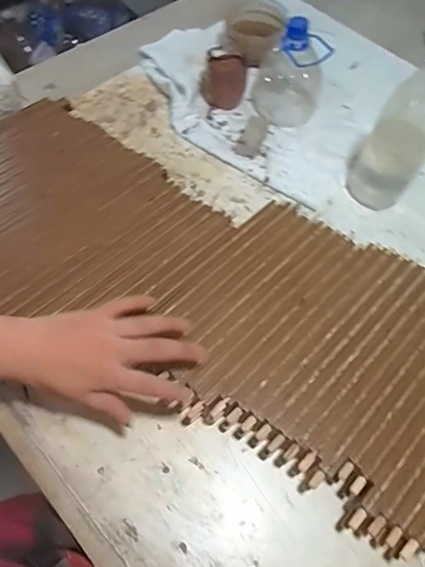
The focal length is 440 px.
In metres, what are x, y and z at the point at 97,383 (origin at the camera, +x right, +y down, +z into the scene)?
(-0.100, 0.087, 0.379)

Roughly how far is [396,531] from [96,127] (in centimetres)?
56.9

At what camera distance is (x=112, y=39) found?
76.5cm

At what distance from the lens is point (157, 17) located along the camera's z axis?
0.81m

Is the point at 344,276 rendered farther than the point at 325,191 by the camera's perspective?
No

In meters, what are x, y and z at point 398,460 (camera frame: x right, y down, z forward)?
(0.170, 0.162, 0.401)

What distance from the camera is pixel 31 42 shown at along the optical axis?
1.49 m

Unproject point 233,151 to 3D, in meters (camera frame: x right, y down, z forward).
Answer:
(0.032, -0.193, 0.643)

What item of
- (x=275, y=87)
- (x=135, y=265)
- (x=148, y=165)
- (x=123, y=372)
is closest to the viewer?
(x=123, y=372)

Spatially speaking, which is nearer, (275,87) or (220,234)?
(220,234)

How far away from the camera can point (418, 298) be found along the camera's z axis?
490 mm

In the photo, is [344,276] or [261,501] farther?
[344,276]

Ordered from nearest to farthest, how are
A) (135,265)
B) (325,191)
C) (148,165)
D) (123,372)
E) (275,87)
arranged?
(123,372) → (135,265) → (148,165) → (325,191) → (275,87)

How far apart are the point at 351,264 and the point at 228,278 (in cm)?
14.5

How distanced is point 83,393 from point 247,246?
0.793 feet

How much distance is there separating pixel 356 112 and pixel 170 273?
44.4cm

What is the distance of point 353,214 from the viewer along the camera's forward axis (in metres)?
0.61

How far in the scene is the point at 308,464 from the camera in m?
0.40

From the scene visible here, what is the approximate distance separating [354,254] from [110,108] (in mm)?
441

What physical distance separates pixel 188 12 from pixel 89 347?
2.518ft

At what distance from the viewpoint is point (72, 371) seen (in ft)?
1.22

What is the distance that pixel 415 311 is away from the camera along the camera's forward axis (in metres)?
0.48

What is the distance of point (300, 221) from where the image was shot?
0.53 meters
